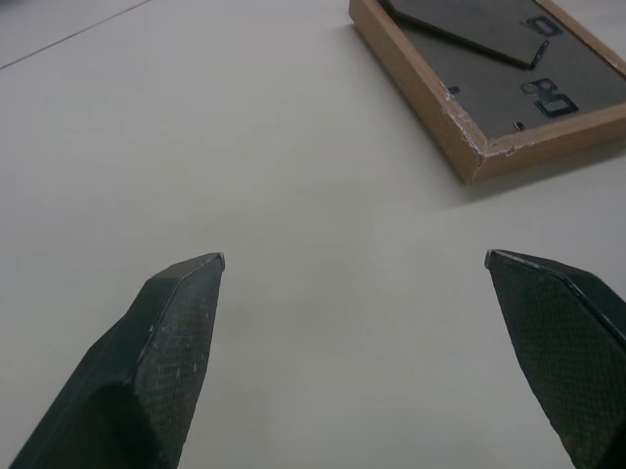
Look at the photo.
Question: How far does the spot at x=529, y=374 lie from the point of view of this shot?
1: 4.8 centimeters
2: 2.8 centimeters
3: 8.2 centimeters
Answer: 3

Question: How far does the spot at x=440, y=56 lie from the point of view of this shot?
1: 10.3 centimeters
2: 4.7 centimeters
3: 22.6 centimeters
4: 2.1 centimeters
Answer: 3

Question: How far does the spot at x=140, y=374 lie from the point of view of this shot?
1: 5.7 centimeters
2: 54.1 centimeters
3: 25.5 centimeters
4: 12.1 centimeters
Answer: 1

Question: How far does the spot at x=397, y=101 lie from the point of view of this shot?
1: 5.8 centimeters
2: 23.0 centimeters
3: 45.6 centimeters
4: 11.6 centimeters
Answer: 2

